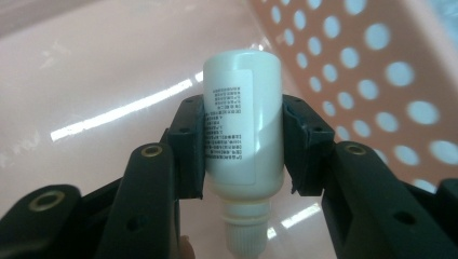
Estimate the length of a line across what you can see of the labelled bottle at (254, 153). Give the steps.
True size ≈ 3.2 cm
Edges: (206, 155), (283, 153)
Apparent size = √((283 - 206)² + (155 - 153)²) = 77 px
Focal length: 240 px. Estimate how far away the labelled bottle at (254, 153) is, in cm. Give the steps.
Depth = focal length × true size / apparent size = 240 × 3.2 / 77 = 10.0 cm
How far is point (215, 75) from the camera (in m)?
0.096
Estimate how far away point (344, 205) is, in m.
0.068
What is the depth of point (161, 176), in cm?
6.7
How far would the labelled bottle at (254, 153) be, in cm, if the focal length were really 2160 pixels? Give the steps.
Depth = focal length × true size / apparent size = 2160 × 3.2 / 77 = 89.8 cm
